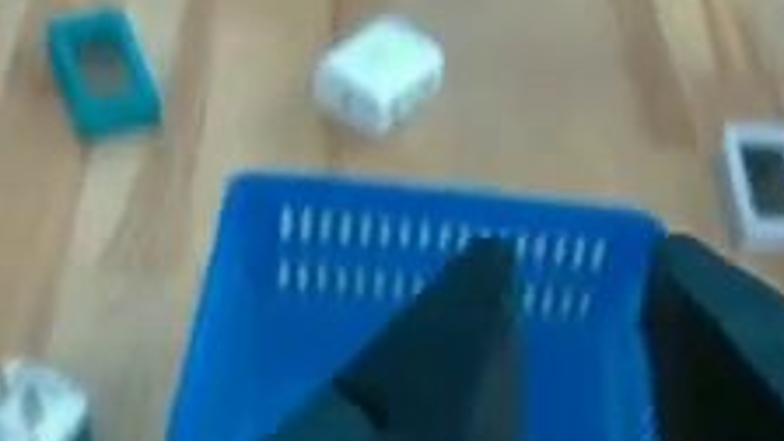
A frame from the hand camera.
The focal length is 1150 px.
Q1. How wide should I open the fingers to get around the small white plastic block at x=379, y=75?
A) 10 centimeters
B) 5 centimeters
C) 3 centimeters
A1. B)

Q2. As seen in the photo, which lies farther from the camera: the small white plastic block at x=379, y=75 or the white charger block at x=22, y=439?
A) the small white plastic block
B) the white charger block
A2. A)

Q3. The white charger block at x=22, y=439 is how far from the small white plastic block at x=379, y=75?
A) 21 centimeters
B) 33 centimeters
A3. A)

